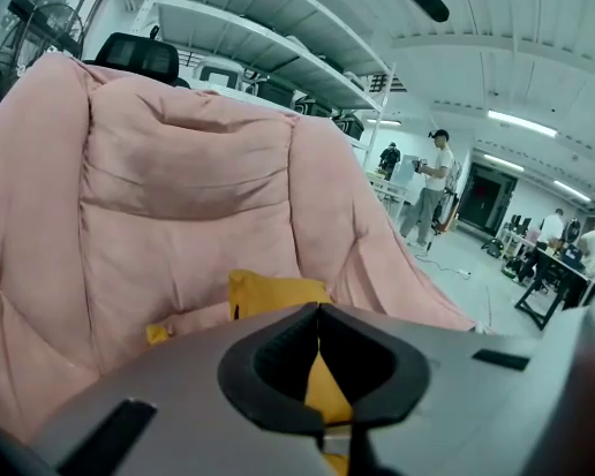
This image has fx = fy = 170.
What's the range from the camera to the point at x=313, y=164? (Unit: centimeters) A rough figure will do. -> 34
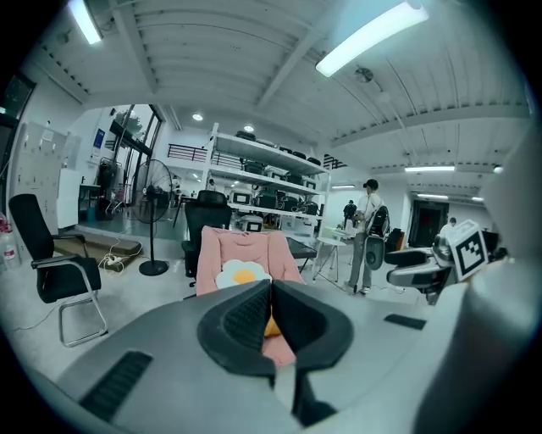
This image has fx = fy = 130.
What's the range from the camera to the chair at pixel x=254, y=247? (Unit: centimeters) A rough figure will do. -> 94
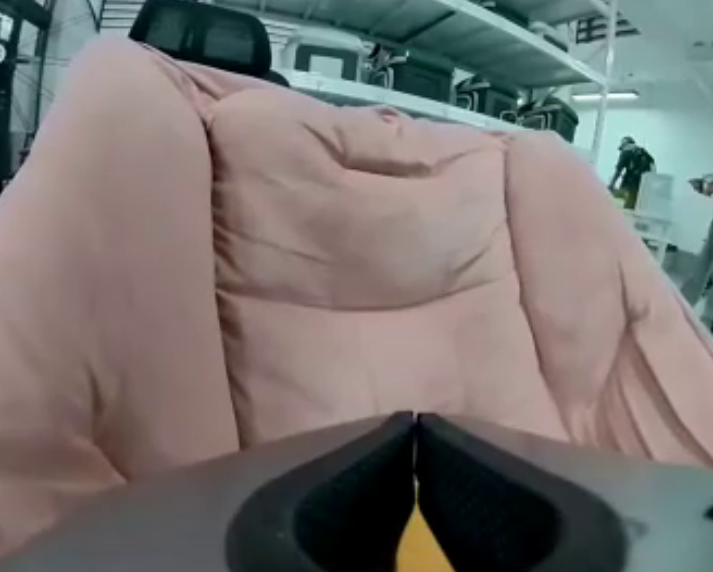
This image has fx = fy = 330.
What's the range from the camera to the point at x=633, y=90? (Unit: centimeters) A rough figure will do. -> 357
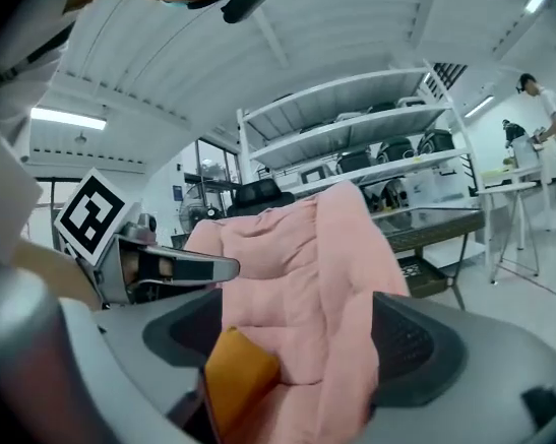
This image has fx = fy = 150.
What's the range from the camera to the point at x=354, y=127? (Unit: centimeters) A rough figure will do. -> 108
